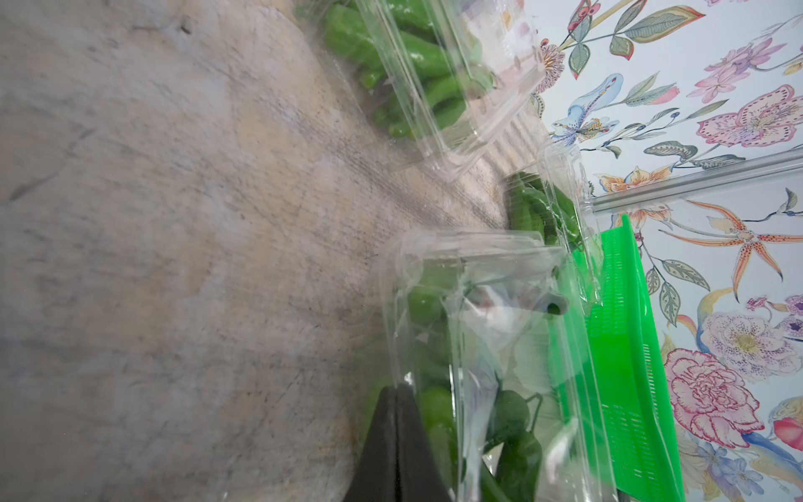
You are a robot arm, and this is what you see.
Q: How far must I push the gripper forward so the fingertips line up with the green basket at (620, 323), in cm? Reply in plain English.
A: The approach depth from the fingertips to the green basket at (620, 323) is about 17.1 cm.
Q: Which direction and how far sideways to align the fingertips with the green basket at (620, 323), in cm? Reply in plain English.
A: The side offset from the fingertips to the green basket at (620, 323) works out to 23.9 cm right.
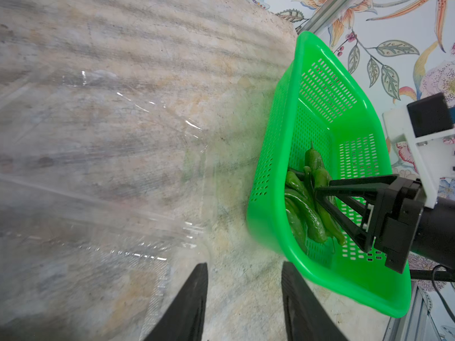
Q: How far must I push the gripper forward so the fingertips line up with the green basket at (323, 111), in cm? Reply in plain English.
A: The approach depth from the fingertips to the green basket is about 38.3 cm.
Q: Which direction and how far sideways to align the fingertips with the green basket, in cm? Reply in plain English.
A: The side offset from the fingertips to the green basket works out to 17.8 cm right.
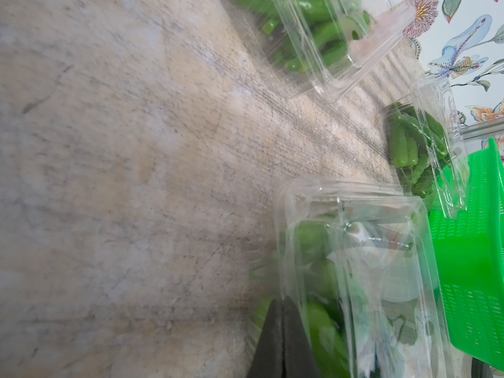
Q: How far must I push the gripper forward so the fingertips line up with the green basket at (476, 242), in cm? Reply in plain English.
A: The approach depth from the fingertips to the green basket is about 16.0 cm.
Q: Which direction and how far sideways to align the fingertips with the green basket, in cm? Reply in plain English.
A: The side offset from the fingertips to the green basket works out to 24.2 cm right.
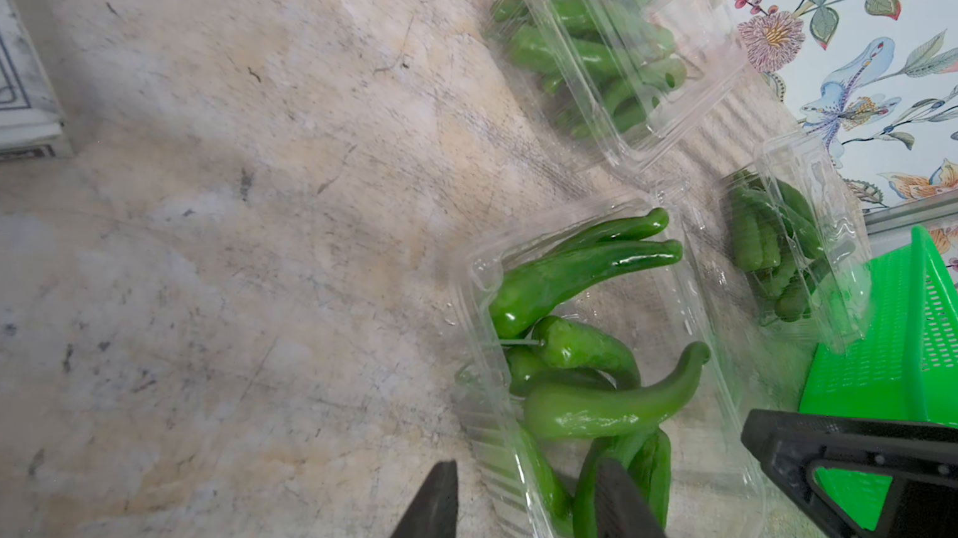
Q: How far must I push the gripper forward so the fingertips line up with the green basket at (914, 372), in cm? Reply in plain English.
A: The approach depth from the fingertips to the green basket is about 17.4 cm.
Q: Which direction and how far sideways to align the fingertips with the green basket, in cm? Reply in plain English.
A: The side offset from the fingertips to the green basket works out to 28.2 cm right.
